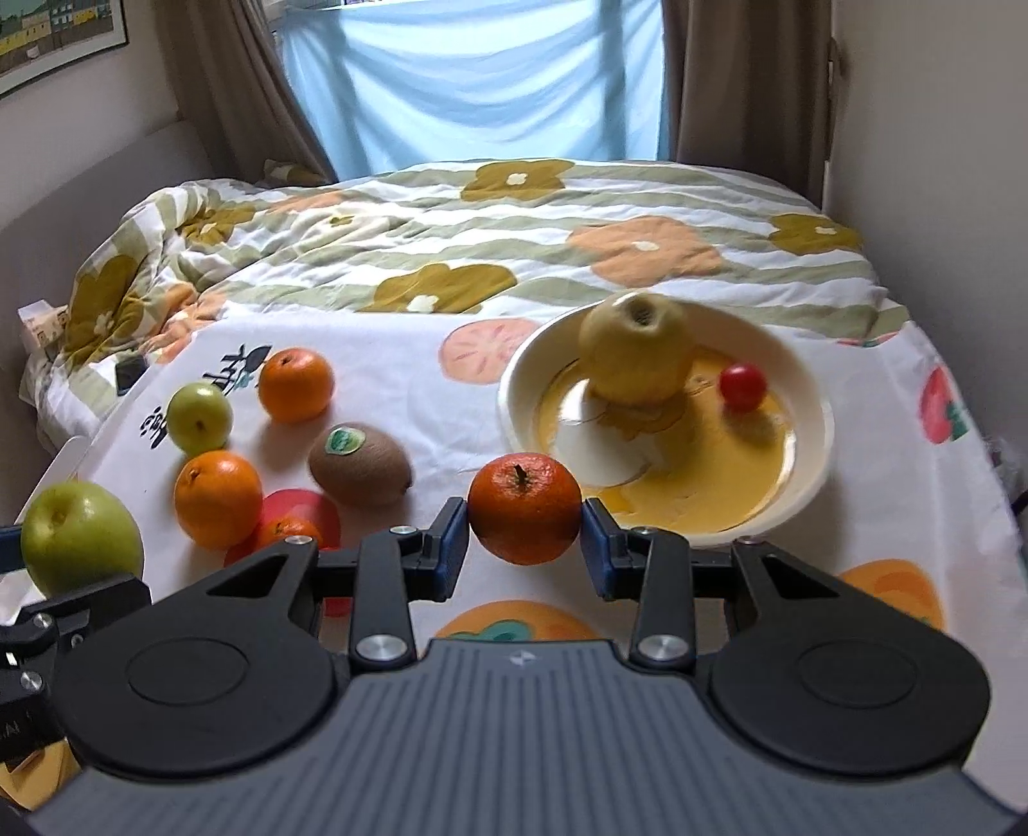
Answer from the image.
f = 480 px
> From the wrist camera view, can you tell which is longer in reality, the pear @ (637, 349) or the cherry tomato @ (744, 384)?
The pear
> Relative to the bowl @ (547, 352), which way is the cherry tomato @ (744, 384) in the photo: right or left?
Right
> camera frame: the location of the cherry tomato @ (744, 384) relative to the pear @ (637, 349), as left/right, up/down, forward/back distances? Answer in meters.
Right: 0.07 m; down: 0.02 m; forward: 0.01 m
